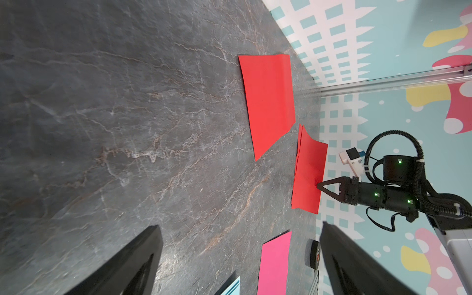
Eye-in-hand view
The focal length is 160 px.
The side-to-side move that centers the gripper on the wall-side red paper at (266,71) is 0.049 meters to the right.
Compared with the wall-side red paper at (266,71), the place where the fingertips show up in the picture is lower.
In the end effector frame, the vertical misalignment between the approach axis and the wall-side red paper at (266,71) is 0.064 meters up.
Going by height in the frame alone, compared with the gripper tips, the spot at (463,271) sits lower.
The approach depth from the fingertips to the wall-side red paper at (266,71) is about 0.246 meters.
